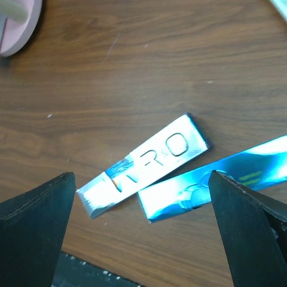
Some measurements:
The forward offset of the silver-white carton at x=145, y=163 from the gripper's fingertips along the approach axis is 84 millimeters.
